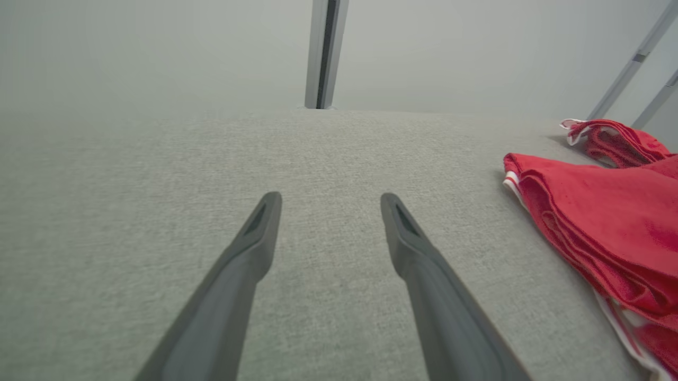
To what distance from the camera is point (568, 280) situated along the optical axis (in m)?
0.152

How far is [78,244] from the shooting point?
128mm

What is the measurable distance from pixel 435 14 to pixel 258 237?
67.6cm

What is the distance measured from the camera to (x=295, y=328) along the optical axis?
0.370 feet

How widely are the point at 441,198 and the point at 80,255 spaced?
22.2 centimetres

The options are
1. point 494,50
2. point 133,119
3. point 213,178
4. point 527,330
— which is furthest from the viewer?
point 494,50

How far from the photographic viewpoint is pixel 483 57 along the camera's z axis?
0.668 meters

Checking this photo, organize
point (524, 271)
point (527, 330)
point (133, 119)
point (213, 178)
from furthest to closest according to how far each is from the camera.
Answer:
point (133, 119) > point (213, 178) > point (524, 271) > point (527, 330)

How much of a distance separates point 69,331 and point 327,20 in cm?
60.6

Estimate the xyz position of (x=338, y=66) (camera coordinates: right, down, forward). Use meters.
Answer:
(0.003, -0.269, 0.598)

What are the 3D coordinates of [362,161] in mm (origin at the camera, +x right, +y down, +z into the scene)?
(22, -18, 223)

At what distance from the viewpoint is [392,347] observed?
112mm

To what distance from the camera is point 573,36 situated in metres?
0.685

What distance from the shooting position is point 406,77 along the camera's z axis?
0.655 m

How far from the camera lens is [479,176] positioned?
22.9 centimetres

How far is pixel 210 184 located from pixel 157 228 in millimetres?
45

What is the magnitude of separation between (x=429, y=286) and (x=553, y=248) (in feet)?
0.535

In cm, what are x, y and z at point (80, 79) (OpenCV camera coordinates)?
(-48.4, -19.3, 46.2)

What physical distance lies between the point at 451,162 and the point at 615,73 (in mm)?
1052

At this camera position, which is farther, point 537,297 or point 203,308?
point 537,297

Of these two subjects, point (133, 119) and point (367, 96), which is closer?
point (133, 119)

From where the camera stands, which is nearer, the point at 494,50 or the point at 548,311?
the point at 548,311

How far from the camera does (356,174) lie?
207 millimetres
